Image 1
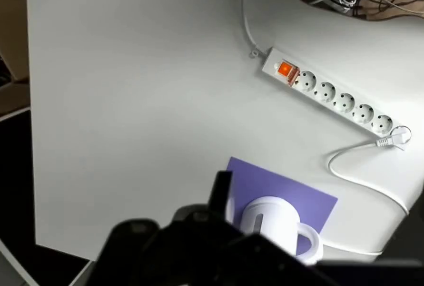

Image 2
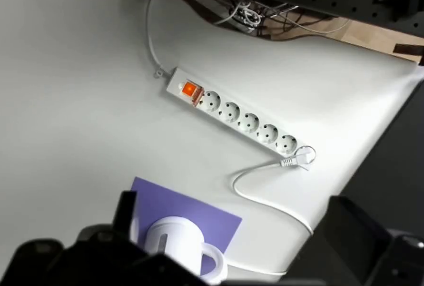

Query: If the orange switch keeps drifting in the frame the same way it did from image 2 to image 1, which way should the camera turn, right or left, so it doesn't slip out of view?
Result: right
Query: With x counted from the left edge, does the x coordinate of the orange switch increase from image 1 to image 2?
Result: no
